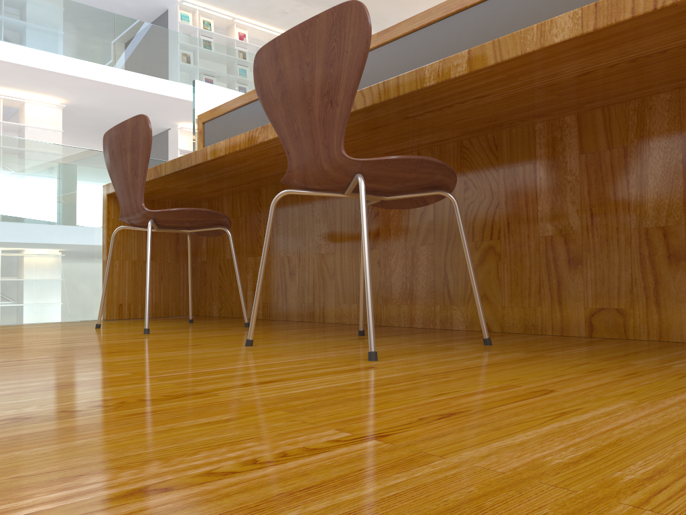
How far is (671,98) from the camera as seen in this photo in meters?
1.33

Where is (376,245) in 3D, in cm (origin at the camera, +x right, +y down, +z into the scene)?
(11, -4, 201)

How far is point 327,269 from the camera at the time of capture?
7.22ft

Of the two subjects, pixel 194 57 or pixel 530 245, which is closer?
pixel 530 245

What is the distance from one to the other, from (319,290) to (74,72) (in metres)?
6.42

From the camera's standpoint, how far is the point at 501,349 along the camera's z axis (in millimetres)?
1231

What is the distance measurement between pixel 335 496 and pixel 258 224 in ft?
7.25

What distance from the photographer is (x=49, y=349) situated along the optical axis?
1.36 meters

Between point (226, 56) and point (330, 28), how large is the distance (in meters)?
8.25

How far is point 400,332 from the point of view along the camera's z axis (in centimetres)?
169

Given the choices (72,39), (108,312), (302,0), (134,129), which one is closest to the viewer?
(134,129)

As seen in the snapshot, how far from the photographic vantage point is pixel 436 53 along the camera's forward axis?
189cm

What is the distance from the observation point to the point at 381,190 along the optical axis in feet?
4.47

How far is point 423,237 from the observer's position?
1.86 metres

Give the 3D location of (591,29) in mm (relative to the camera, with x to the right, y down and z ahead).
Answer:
(420, -385, 1003)

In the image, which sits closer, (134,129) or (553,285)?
(553,285)

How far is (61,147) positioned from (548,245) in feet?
6.83

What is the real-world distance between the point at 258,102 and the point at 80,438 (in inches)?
89.6

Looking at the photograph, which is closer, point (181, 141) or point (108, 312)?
point (108, 312)

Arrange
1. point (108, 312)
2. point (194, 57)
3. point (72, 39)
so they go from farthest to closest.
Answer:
point (194, 57), point (72, 39), point (108, 312)

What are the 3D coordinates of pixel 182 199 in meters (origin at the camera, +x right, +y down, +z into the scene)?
(-0.76, -0.28, 2.82)

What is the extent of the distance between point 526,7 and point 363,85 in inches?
25.9

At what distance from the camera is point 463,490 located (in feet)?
1.28
